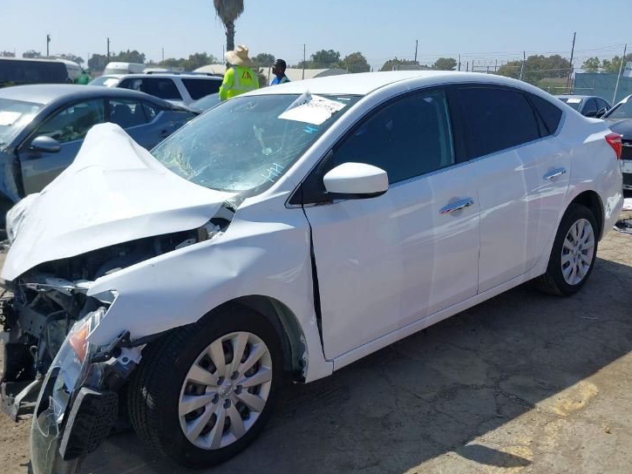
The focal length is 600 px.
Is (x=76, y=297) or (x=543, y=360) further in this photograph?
(x=543, y=360)

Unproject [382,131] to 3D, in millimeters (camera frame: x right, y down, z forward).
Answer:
(373, -596, 3382)

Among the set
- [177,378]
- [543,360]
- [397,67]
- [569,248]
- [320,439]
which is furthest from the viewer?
[397,67]

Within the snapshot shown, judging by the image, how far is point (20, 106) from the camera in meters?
6.80

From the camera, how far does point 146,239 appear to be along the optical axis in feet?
9.39

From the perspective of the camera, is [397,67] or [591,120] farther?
[397,67]

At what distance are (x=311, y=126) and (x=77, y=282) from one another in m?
1.45

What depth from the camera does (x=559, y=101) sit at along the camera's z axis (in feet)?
15.2

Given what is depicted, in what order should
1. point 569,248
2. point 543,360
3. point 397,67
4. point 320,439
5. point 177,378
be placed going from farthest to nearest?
point 397,67, point 569,248, point 543,360, point 320,439, point 177,378

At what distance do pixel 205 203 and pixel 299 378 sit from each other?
1014 mm

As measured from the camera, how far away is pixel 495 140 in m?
3.95

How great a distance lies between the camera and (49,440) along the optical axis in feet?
7.79

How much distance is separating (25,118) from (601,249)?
627cm

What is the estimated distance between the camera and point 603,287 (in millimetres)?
5110

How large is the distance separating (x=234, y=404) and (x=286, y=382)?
0.81m

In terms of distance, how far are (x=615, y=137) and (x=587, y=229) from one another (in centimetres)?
80

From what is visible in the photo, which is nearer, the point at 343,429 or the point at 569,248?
the point at 343,429

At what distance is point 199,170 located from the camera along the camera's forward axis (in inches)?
135

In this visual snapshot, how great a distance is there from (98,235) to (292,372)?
3.88ft

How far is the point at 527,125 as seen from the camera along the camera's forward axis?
13.9ft

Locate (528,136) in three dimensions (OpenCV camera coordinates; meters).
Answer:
(1.49, -0.70, 4.20)

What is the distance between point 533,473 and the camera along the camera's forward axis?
2748 millimetres

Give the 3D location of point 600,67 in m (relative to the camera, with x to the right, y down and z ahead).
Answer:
(11.17, -6.67, 23.64)
